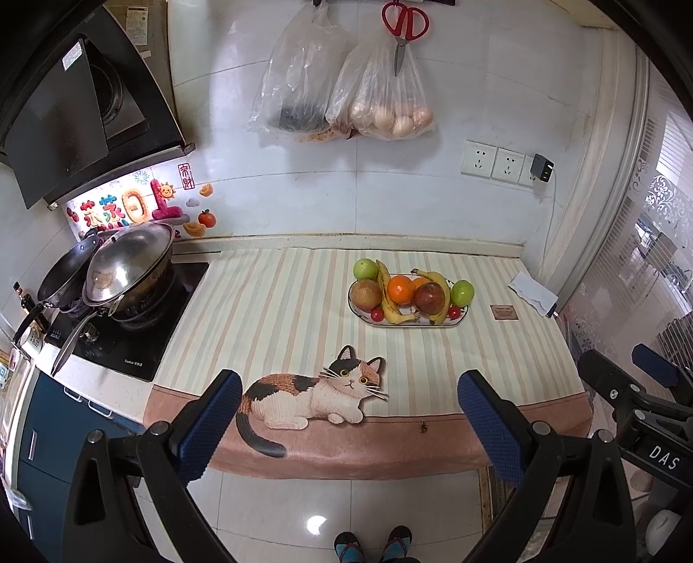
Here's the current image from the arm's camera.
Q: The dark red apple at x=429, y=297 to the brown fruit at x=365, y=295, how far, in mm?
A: 132 millimetres
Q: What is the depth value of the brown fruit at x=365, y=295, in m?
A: 0.55 metres
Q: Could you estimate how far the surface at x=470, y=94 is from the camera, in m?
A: 0.43 metres
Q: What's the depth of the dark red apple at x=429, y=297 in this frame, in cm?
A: 51 centimetres
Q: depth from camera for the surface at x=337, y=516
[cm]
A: 83 centimetres
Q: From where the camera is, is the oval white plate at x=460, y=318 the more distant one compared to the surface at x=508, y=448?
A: yes
